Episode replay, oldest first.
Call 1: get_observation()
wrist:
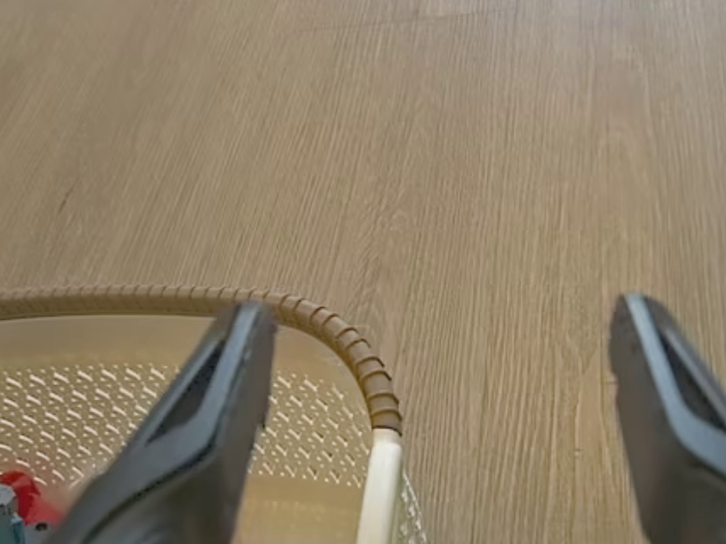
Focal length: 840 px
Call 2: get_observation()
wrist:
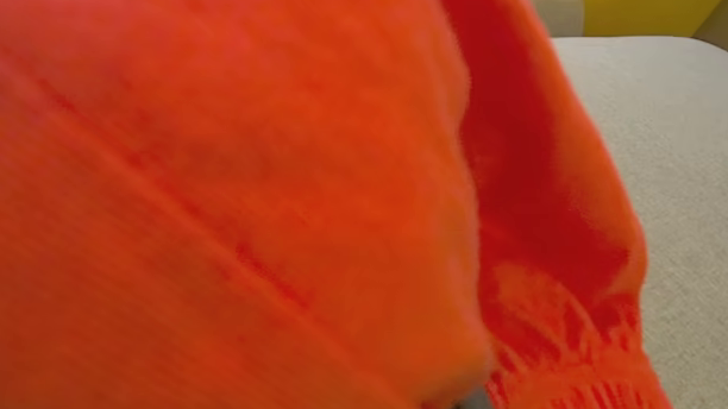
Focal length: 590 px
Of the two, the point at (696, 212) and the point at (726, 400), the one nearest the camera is the point at (726, 400).
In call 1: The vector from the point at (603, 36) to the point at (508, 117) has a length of 9.5 cm.
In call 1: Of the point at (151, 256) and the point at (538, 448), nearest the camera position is the point at (538, 448).
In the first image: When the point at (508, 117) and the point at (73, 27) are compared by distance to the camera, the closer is the point at (508, 117).
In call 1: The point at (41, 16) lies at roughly 78.2 cm from the camera.
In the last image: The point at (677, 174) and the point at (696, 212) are 3.7 cm apart.
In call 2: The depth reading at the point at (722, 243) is 35.6 cm.
